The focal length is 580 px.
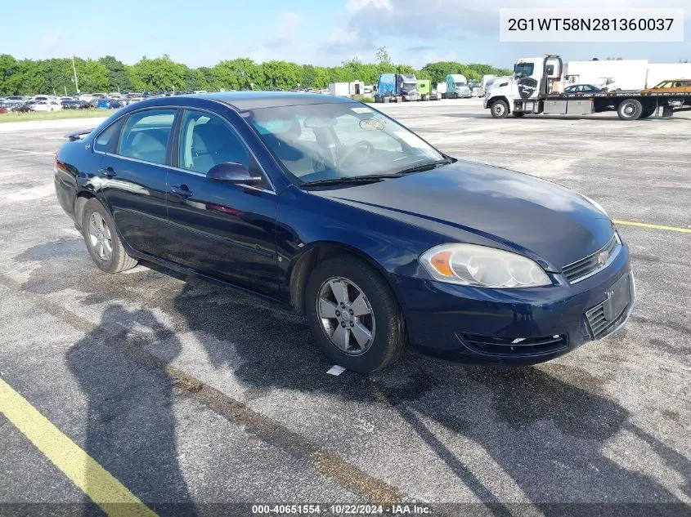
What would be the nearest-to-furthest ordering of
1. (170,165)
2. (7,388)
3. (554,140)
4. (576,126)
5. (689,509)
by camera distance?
1. (689,509)
2. (7,388)
3. (170,165)
4. (554,140)
5. (576,126)

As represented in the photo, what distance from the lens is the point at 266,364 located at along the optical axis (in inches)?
139

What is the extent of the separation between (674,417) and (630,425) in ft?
0.81

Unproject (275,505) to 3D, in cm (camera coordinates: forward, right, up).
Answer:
(234, -28, -100)

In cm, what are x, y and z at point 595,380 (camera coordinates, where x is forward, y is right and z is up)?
(321, 139, -68)

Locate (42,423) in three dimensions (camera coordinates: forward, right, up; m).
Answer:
(2.98, -1.56, -0.85)

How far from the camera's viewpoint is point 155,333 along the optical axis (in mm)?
4023

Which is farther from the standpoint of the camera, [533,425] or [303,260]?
[303,260]

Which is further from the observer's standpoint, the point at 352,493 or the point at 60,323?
the point at 60,323

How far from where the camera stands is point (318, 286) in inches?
134

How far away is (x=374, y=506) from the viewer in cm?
232

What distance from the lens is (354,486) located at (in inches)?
95.7

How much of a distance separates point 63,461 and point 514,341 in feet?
7.21

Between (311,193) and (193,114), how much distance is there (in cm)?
138

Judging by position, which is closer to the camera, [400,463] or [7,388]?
[400,463]

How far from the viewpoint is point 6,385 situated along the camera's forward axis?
11.1 feet

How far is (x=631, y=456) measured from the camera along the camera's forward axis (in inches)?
100

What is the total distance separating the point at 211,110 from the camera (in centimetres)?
412

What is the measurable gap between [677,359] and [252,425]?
2491mm

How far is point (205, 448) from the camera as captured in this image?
2.72 m

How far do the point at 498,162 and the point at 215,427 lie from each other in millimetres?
10257

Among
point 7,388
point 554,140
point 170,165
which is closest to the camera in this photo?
point 7,388

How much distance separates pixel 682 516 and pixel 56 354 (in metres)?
3.53
